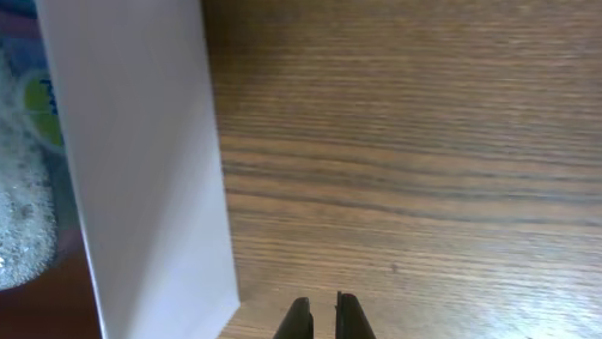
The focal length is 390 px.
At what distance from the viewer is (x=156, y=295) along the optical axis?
0.132 m

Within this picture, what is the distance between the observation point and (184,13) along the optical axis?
0.534ft

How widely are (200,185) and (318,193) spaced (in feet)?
0.175

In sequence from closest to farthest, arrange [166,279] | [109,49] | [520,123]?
[109,49]
[166,279]
[520,123]

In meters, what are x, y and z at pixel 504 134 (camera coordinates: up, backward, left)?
(0.015, -0.162, -0.086)

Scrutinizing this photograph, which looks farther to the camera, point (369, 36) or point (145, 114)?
point (369, 36)

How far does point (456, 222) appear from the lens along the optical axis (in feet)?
0.560

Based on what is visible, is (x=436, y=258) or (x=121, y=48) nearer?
(x=121, y=48)

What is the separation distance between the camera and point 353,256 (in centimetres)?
18.2

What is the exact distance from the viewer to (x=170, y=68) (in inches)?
5.88

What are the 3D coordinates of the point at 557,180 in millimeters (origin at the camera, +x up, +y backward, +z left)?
(-5, -160, -109)

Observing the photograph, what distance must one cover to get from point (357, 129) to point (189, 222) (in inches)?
3.21

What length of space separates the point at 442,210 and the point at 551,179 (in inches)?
1.84

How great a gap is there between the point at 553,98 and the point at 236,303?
0.172 meters

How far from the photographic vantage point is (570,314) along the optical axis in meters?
0.167

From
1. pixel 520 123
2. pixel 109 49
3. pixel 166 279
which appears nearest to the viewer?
pixel 109 49

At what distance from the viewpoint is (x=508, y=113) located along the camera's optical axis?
0.160 metres

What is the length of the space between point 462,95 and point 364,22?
52mm

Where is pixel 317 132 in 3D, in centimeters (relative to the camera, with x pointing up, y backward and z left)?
(1.7, -17.7, -0.8)

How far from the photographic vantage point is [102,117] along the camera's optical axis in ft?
0.366

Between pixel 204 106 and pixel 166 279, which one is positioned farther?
pixel 204 106

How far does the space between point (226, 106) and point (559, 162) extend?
0.148 meters

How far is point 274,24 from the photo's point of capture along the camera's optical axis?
0.174m
